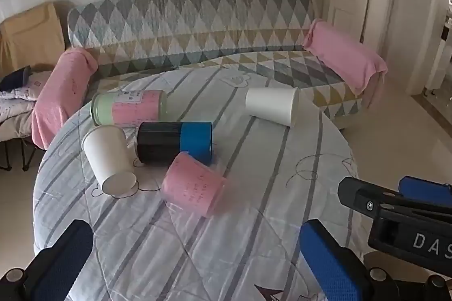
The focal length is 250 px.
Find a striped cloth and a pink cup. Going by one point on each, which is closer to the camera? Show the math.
Striped cloth: pixel (178, 287), depth ≈ 25.2 cm
Pink cup: pixel (191, 185), depth ≈ 29.1 cm
Compare the depths: 25.2 < 29.1
Closer: striped cloth
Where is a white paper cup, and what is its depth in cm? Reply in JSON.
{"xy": [103, 145], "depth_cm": 34.2}
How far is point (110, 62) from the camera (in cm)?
132.7
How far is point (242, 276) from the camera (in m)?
0.257
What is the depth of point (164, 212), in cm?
32.8
